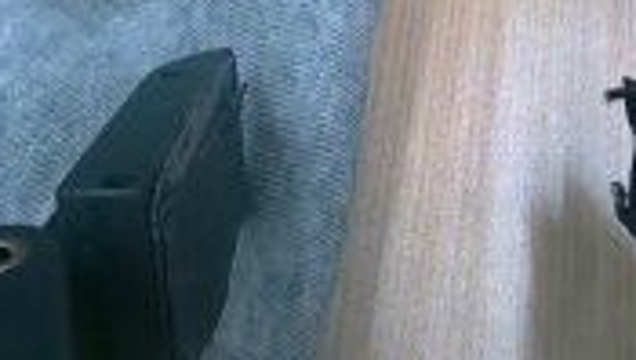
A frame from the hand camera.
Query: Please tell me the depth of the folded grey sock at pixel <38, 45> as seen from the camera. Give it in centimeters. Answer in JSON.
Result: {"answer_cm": 9.7}
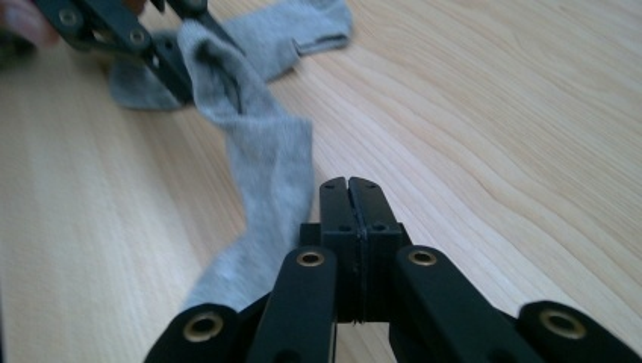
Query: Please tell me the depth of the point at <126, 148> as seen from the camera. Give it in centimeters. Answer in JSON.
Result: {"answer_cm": 19.5}
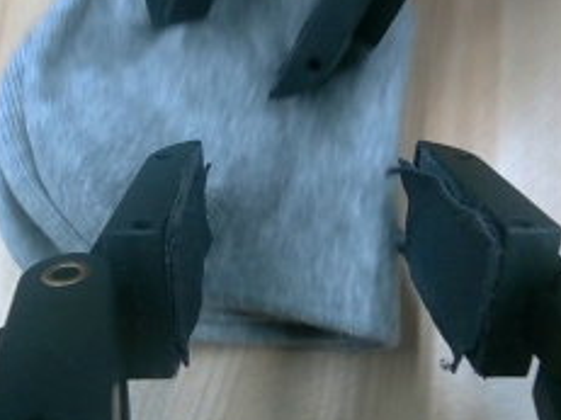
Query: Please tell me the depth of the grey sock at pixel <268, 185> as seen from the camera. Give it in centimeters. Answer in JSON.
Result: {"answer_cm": 9.9}
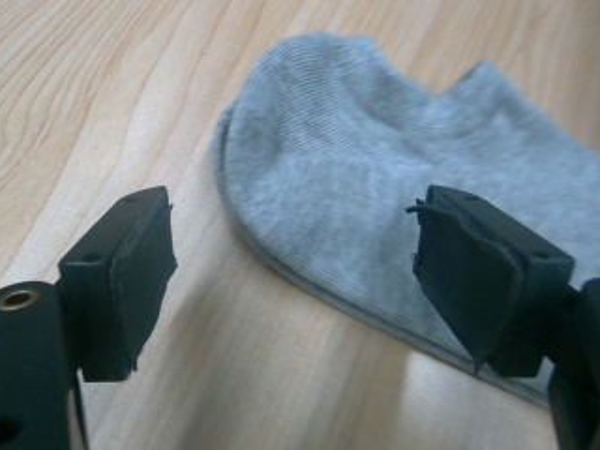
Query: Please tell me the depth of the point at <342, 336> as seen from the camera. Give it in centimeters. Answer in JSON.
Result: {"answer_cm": 11.0}
